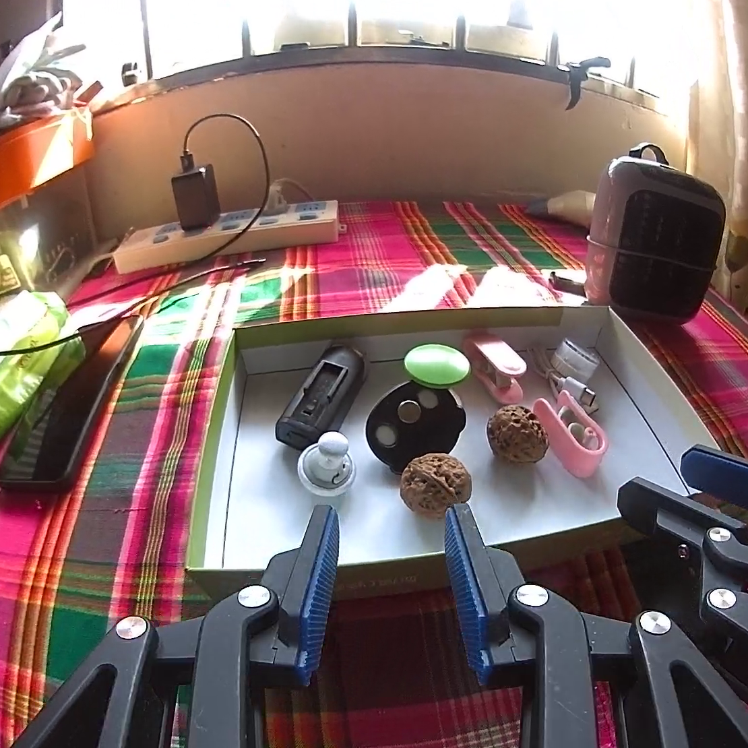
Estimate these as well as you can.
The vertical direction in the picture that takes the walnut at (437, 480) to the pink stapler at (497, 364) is up.
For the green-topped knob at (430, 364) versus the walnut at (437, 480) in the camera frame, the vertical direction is up.
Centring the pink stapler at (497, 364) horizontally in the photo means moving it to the left.
